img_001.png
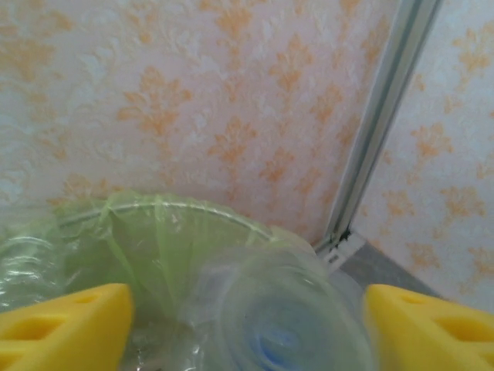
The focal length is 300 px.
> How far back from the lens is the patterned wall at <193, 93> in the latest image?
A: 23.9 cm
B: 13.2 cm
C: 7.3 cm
A: 23.9 cm
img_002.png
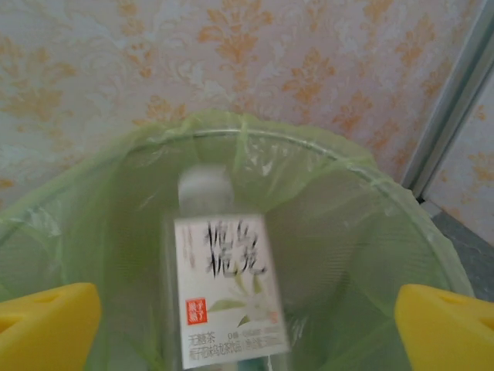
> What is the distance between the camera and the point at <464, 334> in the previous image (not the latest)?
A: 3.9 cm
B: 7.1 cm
B: 7.1 cm
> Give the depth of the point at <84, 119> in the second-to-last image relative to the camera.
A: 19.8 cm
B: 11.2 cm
A: 19.8 cm
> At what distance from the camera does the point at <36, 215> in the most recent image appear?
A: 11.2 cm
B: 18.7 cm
B: 18.7 cm
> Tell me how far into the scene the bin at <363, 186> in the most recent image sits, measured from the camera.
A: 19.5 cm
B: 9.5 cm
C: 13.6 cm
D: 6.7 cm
A: 19.5 cm
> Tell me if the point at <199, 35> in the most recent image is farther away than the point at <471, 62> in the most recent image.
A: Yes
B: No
B: No
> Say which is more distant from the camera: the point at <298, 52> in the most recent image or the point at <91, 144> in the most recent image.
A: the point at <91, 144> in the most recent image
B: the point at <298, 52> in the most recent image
B: the point at <298, 52> in the most recent image
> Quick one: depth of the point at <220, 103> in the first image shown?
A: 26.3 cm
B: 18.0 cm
A: 26.3 cm
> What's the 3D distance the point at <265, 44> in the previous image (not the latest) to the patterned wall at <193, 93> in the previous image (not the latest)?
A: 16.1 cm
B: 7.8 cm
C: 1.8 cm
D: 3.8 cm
B: 7.8 cm
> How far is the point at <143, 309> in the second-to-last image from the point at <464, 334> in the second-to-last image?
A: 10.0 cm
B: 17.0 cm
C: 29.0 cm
C: 29.0 cm
